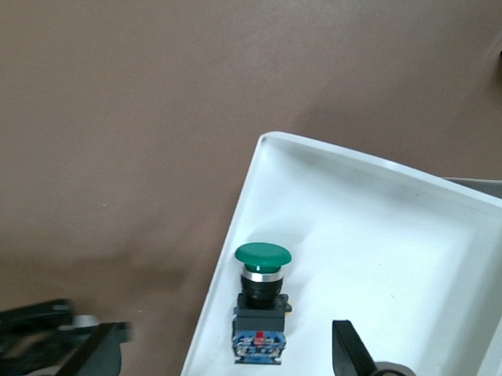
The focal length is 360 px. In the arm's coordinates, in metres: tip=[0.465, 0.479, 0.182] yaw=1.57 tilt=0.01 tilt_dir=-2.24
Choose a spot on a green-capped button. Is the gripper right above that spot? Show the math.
Green-capped button: at (262, 257)
Where the gripper would land: (233, 267)
Gap right in the picture ≈ 0.020 m
Gap up in the picture ≈ 0.013 m
Picture right, in the arm's axes = (cos(yaw), sin(yaw)) = (cos(1.57), sin(1.57)) = (0.001, 1.000)
Picture up, in the arm's axes = (-sin(yaw), cos(yaw)) = (-1.000, 0.001)
Move = gap right * picture right + gap up * picture up = 0.020 * (0.001, 1.000) + 0.013 * (-1.000, 0.001) = (-0.013, 0.020) m
New position = tip + move = (0.465, 0.479) + (-0.013, 0.020) = (0.452, 0.499) m
Distance to move = sqrt((-0.013)^2 + 0.020^2) = 0.024 m
Lined up (within 0.02 m)? 0.024 >= 0.02, so no
